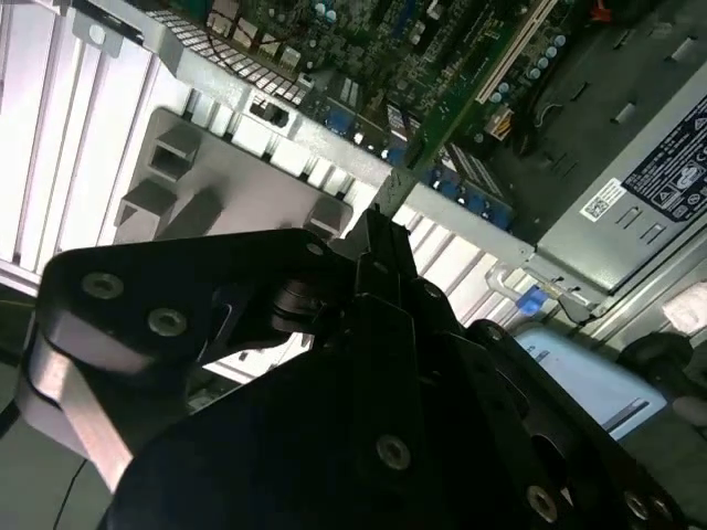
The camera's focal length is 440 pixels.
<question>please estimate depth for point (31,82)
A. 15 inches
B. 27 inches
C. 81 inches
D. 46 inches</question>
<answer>A</answer>
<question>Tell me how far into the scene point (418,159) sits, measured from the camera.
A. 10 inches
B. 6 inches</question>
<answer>B</answer>
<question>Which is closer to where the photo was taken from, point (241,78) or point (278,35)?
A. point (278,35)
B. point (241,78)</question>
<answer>B</answer>
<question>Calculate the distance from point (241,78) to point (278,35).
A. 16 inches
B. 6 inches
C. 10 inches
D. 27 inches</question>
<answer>B</answer>
